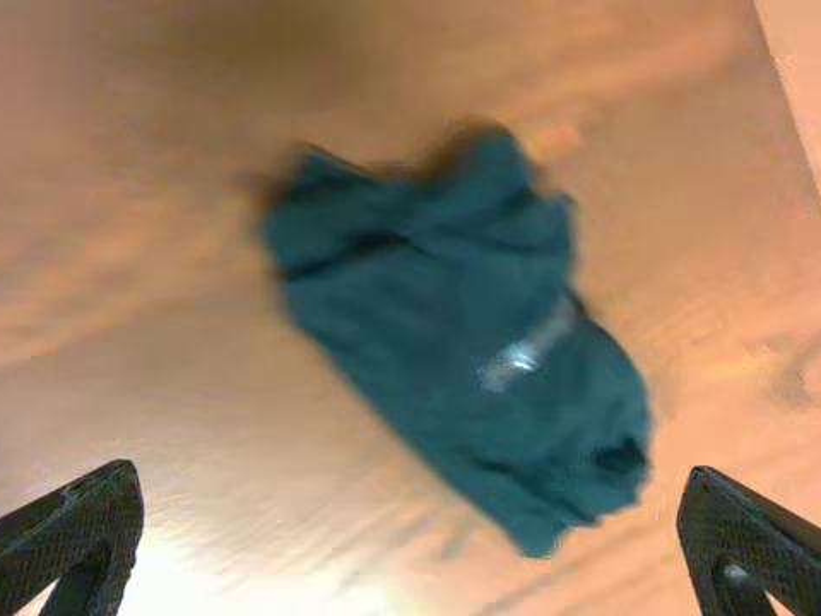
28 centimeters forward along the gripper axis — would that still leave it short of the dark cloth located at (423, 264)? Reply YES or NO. NO
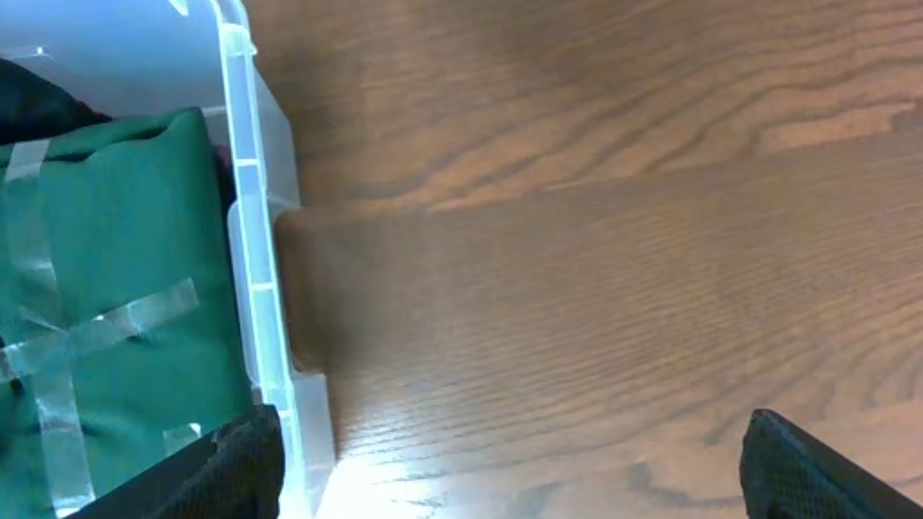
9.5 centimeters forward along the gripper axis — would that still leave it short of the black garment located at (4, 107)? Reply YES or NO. YES
